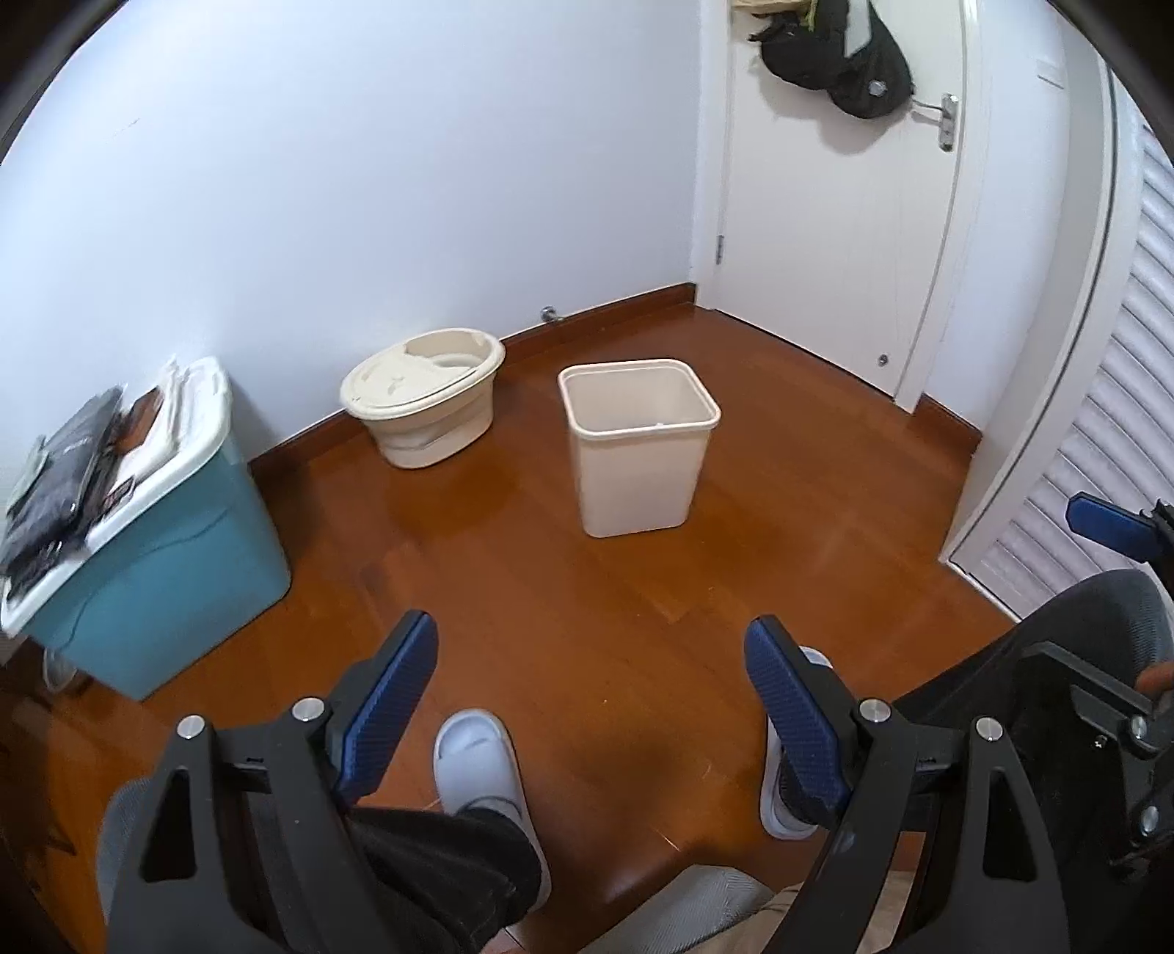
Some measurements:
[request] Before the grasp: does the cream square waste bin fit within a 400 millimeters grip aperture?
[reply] Yes
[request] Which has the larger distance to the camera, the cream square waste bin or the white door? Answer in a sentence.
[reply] The white door is further.
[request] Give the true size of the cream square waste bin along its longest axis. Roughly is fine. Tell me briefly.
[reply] 332 millimeters, roughly.
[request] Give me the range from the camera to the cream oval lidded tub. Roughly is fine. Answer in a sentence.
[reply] That's 857 millimeters.
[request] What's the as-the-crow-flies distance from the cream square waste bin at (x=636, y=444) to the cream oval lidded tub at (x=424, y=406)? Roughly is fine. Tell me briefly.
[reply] Roughly 441 millimeters.
